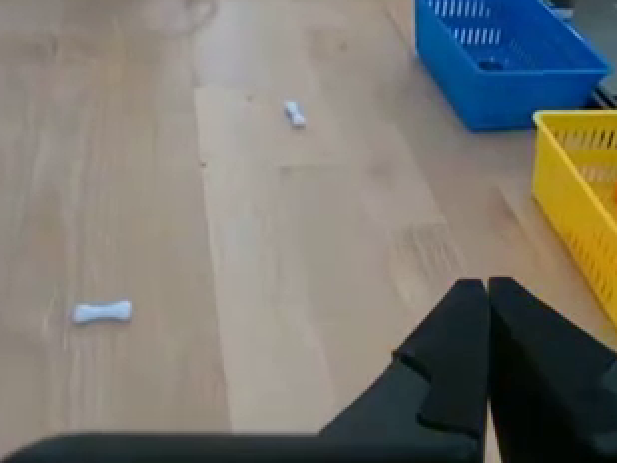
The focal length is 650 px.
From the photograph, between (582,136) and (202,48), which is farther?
(202,48)

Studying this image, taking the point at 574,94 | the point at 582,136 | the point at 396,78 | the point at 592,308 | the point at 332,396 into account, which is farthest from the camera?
the point at 396,78

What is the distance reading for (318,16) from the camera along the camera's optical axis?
595 millimetres

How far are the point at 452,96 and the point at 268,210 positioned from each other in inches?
7.43

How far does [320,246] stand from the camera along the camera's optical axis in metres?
0.375

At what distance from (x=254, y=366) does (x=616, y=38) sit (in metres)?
2.870

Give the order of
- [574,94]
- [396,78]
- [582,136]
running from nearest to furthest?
[582,136], [574,94], [396,78]

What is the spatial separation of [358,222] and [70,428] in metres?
0.184

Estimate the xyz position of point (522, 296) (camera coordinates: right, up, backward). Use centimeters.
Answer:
(3.1, -1.0, -9.2)

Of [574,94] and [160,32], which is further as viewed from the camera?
[160,32]

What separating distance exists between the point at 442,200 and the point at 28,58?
1.050 feet

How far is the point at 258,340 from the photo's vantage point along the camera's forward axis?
12.78 inches

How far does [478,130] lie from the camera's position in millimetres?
472

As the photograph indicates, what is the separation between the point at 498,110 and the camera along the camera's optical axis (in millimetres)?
458

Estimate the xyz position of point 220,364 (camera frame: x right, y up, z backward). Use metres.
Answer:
(-0.039, -0.061, -0.313)

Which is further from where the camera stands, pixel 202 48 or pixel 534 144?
pixel 202 48

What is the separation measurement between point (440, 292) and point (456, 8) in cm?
30.2

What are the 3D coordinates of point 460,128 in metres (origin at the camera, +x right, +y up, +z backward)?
(0.115, 0.078, -0.475)

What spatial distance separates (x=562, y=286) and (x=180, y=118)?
27.5cm

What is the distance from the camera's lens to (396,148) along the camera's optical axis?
0.450 meters

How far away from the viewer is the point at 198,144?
439 millimetres

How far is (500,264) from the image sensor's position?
0.371 metres

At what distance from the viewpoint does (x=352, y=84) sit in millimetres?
511
